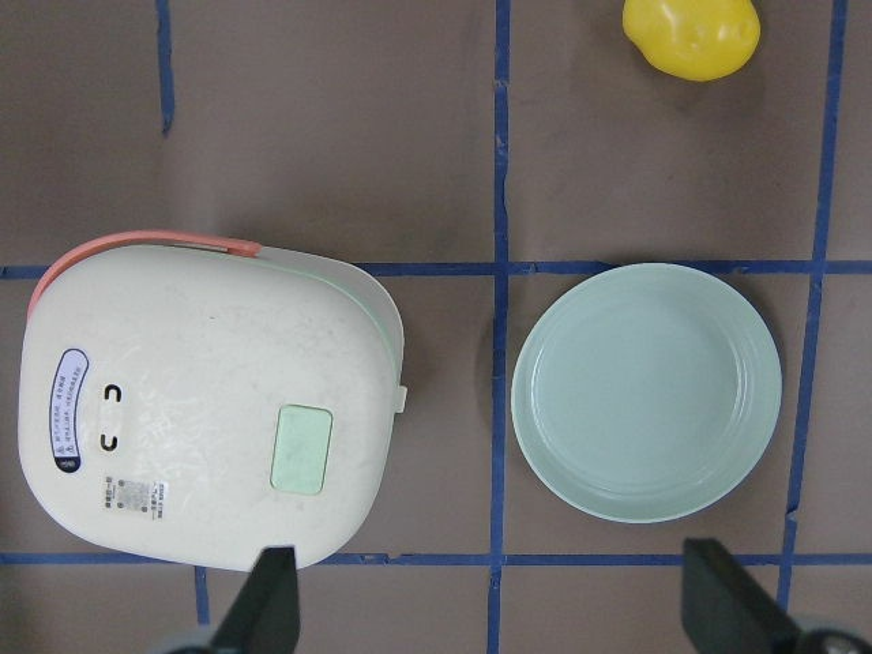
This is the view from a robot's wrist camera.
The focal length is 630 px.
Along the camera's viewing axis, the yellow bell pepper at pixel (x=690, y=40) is 41.1 centimeters out.
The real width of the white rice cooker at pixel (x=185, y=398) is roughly 18.4 centimeters.
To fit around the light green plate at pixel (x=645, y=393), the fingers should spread 20.4 centimeters.
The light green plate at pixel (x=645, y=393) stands 1.9 centimeters high.
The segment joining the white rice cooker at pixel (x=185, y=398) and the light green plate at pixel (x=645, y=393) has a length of 33.3 centimeters.
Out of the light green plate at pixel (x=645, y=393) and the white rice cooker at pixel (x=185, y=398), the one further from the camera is the light green plate.
